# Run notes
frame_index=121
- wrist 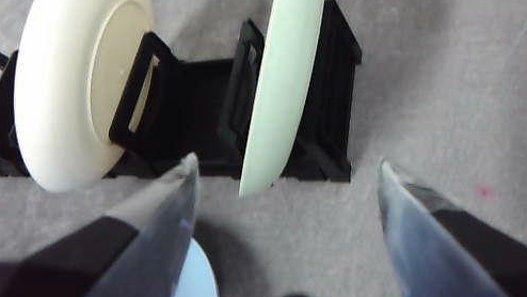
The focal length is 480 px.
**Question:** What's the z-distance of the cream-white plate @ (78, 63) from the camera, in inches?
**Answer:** Roughly 12.5 inches from the viewpoint.

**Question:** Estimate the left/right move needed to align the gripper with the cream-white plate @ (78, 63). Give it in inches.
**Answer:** My estimate is 5.4 inches to the left.

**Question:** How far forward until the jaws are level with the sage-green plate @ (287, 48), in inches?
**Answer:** The sage-green plate @ (287, 48) is 4.5 inches ahead.

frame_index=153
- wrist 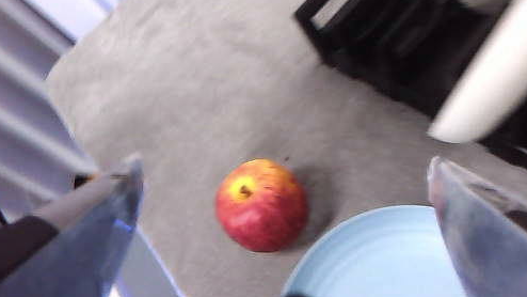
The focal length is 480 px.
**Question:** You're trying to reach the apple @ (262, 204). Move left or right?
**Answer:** The answer is left.

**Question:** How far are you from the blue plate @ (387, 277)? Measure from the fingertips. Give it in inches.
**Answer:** Around 10.5 inches to the blue plate @ (387, 277).

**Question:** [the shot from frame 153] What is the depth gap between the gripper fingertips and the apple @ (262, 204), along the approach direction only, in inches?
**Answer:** It's 7.9 inches.

